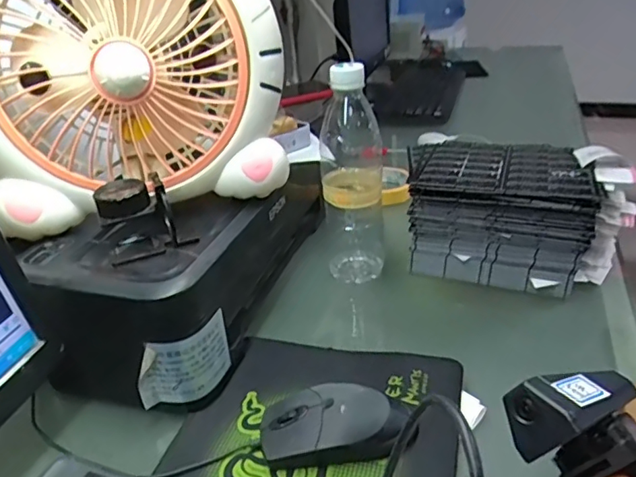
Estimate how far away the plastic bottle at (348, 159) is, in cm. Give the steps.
Edges: (351, 62), (354, 284)
Actual span ≈ 23.7 cm
Apparent span = sqrt((354 - 351)^2 + (284 - 62)^2) = 222 px
Focal length ≈ 530 px
Distance = focal length * actual span / apparent span = 530 * 23.7 / 222 = 56.6 cm
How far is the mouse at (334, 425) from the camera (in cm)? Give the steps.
Edges: (259, 433), (409, 415)
Actual span ≈ 11.1 cm
Apparent span = sqrt((409 - 259)^2 + (433 - 415)^2) = 151 px
Distance = focal length * actual span / apparent span = 530 * 11.1 / 151 = 39.0 cm
